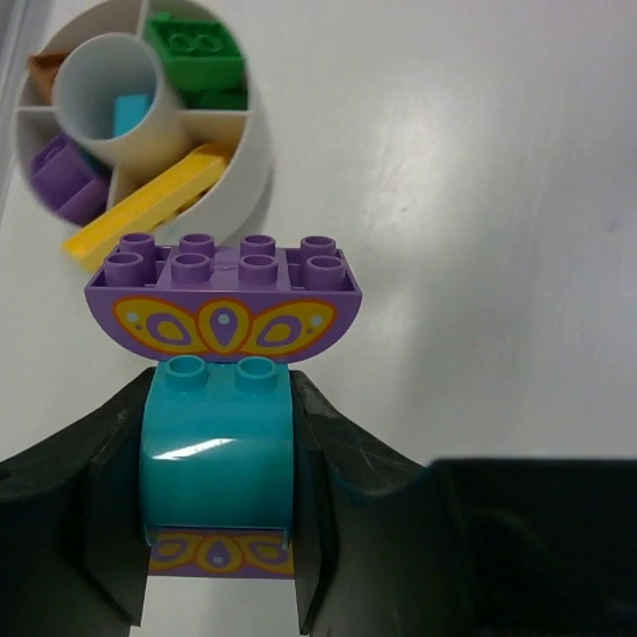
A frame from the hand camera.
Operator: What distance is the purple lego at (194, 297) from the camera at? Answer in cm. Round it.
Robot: 12 centimetres
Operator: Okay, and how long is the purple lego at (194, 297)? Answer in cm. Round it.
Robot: 6 centimetres
